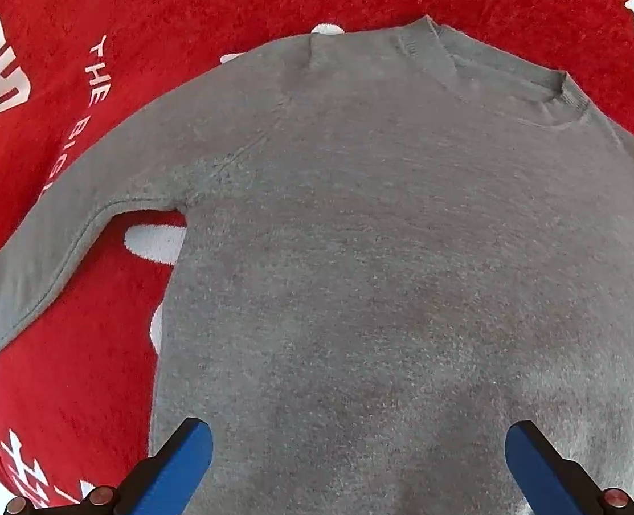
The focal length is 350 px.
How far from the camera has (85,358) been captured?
212 millimetres

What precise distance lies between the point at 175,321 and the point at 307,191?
0.12m

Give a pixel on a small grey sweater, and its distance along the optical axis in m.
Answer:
[410,285], 0.204 m

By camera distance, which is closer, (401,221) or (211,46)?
(401,221)

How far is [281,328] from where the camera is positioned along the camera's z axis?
0.20m

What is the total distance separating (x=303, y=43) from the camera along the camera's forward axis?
11.01 inches

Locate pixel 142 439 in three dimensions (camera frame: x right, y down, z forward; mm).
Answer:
(-121, 114, 191)

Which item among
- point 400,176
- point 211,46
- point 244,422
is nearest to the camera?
point 244,422

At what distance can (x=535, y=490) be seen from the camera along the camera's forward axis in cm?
6.6

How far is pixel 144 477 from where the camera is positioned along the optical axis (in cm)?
6.9

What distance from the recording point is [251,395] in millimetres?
189

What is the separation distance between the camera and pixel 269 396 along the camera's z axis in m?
0.19

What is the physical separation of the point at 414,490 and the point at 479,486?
0.124ft

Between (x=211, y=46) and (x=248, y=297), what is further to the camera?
(x=211, y=46)

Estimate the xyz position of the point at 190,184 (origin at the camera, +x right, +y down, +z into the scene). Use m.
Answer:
(-0.089, -0.054, 0.234)

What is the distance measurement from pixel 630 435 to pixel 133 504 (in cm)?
29.8

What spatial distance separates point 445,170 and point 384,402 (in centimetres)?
15.8

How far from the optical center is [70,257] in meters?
0.21
